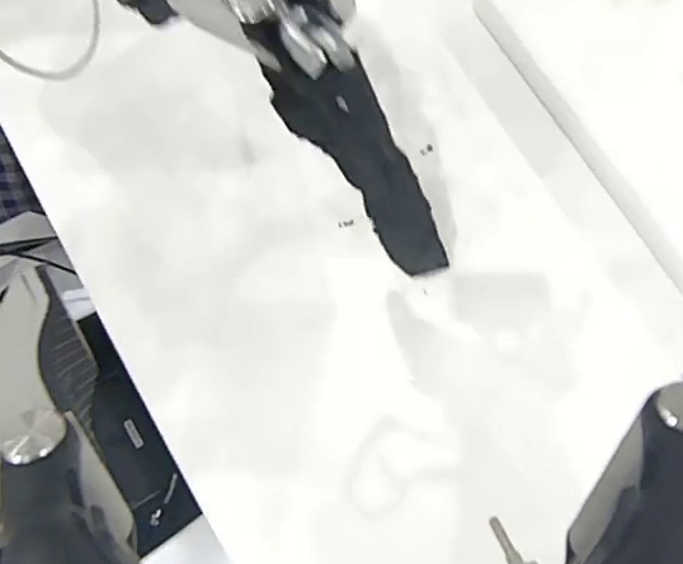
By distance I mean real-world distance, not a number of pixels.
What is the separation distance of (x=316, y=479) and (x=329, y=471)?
1.1 centimetres

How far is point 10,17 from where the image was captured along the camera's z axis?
0.543 m

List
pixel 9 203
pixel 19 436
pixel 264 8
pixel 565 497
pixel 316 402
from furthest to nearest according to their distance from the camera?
pixel 9 203
pixel 316 402
pixel 565 497
pixel 264 8
pixel 19 436

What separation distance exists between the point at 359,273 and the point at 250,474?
171 millimetres

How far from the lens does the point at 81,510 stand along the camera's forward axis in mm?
79

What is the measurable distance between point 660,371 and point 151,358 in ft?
1.248

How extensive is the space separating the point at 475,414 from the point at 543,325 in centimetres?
8.0

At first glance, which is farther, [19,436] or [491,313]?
[491,313]

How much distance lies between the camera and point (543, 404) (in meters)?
0.425

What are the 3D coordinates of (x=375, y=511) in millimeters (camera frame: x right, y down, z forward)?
(23, 165, 449)

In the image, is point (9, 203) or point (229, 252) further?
point (9, 203)

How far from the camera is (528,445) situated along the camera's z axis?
42.6cm

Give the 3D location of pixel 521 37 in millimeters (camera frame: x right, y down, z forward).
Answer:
(124, -171, 405)

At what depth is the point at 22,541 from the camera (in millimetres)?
75

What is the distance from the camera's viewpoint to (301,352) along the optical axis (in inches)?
18.38

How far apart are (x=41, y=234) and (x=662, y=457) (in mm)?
864

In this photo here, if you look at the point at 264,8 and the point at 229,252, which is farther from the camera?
the point at 229,252

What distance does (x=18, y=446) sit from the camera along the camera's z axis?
0.087 m

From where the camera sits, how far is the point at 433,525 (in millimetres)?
439

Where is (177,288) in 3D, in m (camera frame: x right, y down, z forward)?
(-0.132, 0.005, 0.492)

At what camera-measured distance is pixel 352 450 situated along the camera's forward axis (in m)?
0.455

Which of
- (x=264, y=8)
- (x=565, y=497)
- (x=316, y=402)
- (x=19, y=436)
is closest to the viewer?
(x=19, y=436)

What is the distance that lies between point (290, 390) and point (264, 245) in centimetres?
11.2
